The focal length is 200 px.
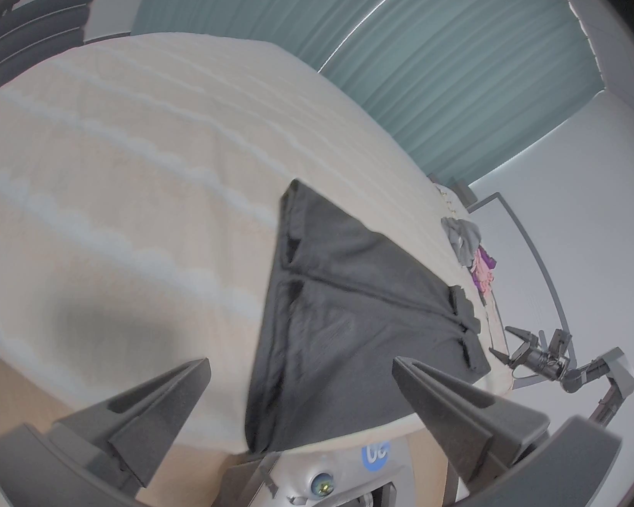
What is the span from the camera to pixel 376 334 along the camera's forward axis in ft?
0.589

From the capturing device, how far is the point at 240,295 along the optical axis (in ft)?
0.389

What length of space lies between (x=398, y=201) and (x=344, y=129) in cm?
23.1

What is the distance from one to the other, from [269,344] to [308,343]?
28mm

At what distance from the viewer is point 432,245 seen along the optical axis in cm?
49.0

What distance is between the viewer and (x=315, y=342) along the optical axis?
13.4cm

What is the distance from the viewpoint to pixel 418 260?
0.365 m

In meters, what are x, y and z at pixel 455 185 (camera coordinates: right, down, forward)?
(1.395, -0.701, 1.752)

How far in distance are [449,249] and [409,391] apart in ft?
2.411

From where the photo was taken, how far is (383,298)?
0.212 meters

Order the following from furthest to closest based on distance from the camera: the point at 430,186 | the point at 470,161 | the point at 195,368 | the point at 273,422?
the point at 470,161
the point at 430,186
the point at 273,422
the point at 195,368

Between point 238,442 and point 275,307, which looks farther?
point 275,307

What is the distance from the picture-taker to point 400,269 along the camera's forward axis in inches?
10.68

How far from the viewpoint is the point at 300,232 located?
0.179 meters

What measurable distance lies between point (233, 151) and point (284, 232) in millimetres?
98

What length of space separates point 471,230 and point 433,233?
31.2 cm

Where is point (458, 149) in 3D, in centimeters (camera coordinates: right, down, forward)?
(129.7, -95.7, 149.7)

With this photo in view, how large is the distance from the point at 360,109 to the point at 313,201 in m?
1.084

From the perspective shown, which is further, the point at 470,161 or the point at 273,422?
the point at 470,161

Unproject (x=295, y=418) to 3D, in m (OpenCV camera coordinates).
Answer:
(-0.012, 0.104, 0.101)

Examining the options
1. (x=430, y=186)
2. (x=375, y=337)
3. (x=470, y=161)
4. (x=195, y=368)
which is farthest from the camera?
(x=470, y=161)

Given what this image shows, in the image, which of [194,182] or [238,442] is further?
[194,182]

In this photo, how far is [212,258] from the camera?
0.380 ft
